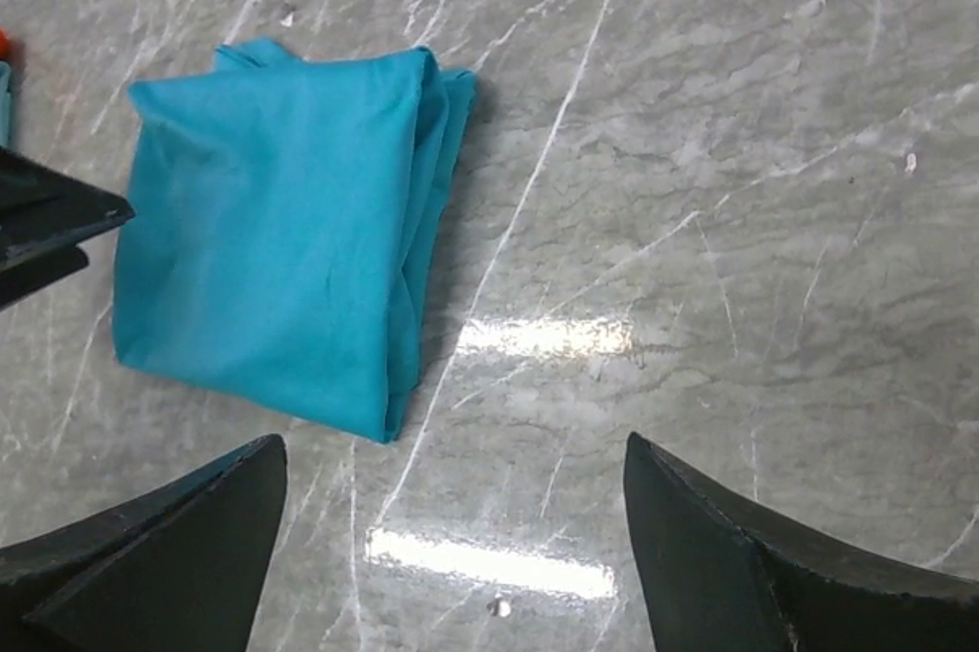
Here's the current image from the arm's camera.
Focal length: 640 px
How far is the teal-blue cloth at pixel x=290, y=177 beyond where the jaws currently end, along the gripper axis? (in centimetres) Roughly 21.9 centimetres.
Looking at the gripper, is the teal-blue cloth at pixel x=290, y=177 off to its left or its right? Easy: left.
